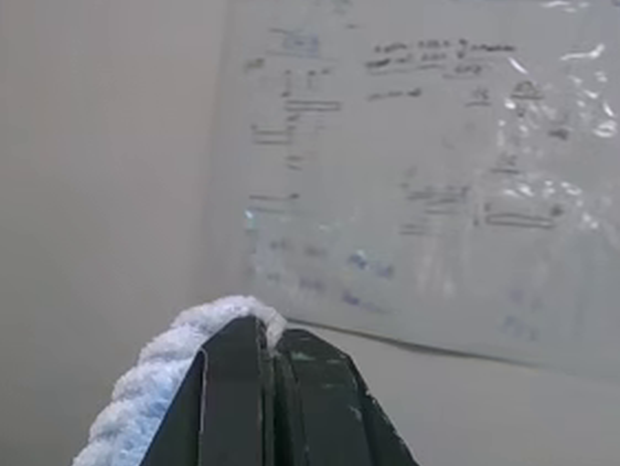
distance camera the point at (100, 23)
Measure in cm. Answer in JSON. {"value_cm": 174.4}
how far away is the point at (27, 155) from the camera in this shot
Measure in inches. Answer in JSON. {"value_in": 71.5}
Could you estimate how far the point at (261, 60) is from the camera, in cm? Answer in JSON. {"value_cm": 158.1}
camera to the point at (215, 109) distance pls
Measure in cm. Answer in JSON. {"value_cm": 161.9}
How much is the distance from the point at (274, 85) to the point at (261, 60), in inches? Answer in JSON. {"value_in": 2.1}
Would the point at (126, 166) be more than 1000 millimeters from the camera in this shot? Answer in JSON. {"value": true}
